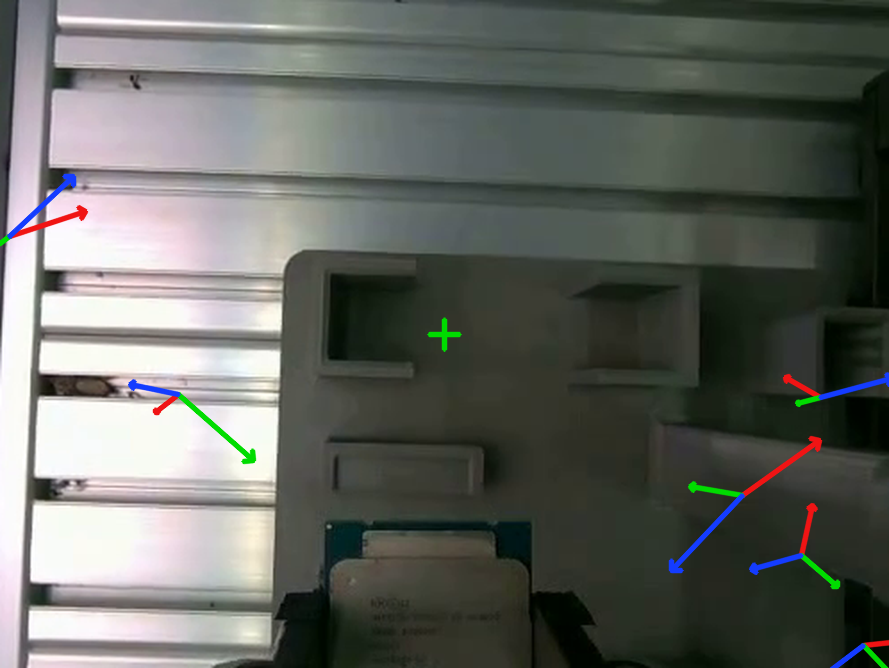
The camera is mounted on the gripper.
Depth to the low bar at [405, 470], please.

254 mm

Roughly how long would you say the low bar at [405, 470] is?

55 mm

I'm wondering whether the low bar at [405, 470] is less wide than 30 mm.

yes

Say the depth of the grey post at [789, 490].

179 mm

